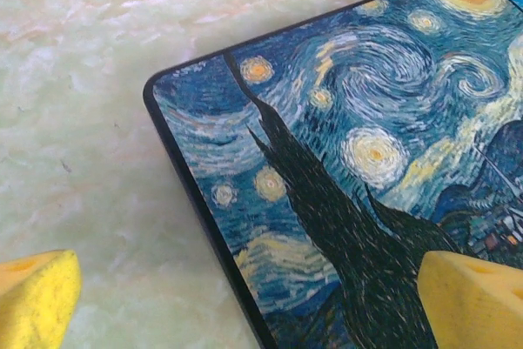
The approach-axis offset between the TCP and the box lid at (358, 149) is 7.5 cm.
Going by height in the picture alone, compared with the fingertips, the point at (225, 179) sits higher.
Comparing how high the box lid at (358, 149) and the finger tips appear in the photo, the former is higher.
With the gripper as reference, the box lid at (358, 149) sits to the right.
